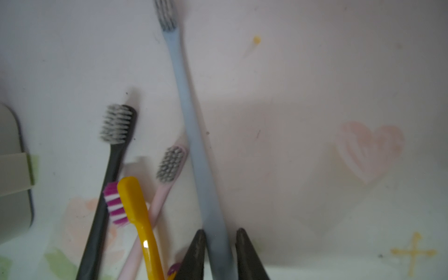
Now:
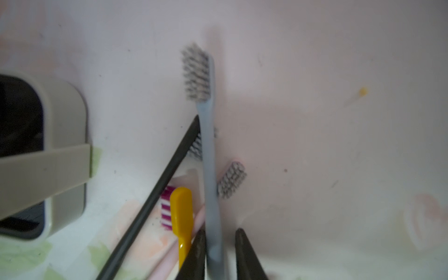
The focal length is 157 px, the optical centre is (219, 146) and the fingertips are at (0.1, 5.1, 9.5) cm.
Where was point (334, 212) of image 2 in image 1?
[269, 163]
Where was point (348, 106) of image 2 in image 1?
[247, 56]
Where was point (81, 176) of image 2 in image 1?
[22, 183]
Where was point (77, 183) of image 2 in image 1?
[19, 188]
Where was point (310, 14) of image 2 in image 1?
out of view
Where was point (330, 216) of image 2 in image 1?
[267, 169]
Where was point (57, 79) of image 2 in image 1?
out of view
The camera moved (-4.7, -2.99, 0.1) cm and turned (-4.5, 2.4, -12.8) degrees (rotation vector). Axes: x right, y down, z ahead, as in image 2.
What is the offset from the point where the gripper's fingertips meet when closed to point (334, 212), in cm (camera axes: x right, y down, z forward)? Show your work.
In image 1: (269, 163)
Lens distortion: small
With the camera's turn undone = (269, 163) rotated by (4.5, -2.4, 12.8) degrees = (258, 160)
Parallax in x = 258 - 334 = -76 px
Pixels from centre = 258 - 219 = 39 px
Depth = (focal length * move right - pixels from centre * move ahead) / parallax = (157 * (-4.7) - 39 * 0.1) / (-76) = (-737.9 - 3.9) / (-76) = -741.8 / (-76) = 9.8 cm
Right of the camera ≈ 7.1 cm
Down from the camera ≈ 3.9 cm
From the fingertips = (right, down, depth) - fingertips = (7.1, 3.9, 9.8) - (0.1, 5.1, 9.5) = (7.0, -1.2, 0.3) cm
Is that point where the fingertips would close? no
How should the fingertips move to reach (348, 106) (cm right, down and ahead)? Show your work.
In image 1: (247, 56)
Lens distortion: small
With the camera's turn undone = (247, 56) rotated by (4.5, -2.4, 12.8) degrees = (263, 48)
Parallax in x = 263 - 348 = -85 px
Pixels from centre = 263 - 219 = 44 px
Depth = (focal length * move right - pixels from centre * move ahead) / parallax = (157 * (-4.7) - 44 * 0.1) / (-85) = (-737.9 - 4.4) / (-85) = -742.3 / (-85) = 8.7 cm
Right of the camera = (x - centre x) * depth / focal length = (348 - 219) * 8.7 / 157 = 7.1 cm
Down from the camera = (y - centre y) * depth / focal length = (106 - 146) * 8.7 / 157 = -2.2 cm
From the fingertips = (right, down, depth) - fingertips = (7.1, -2.2, 8.7) - (0.1, 5.1, 9.5) = (7.0, -7.3, -0.8) cm
Is that point where the fingertips would close? no
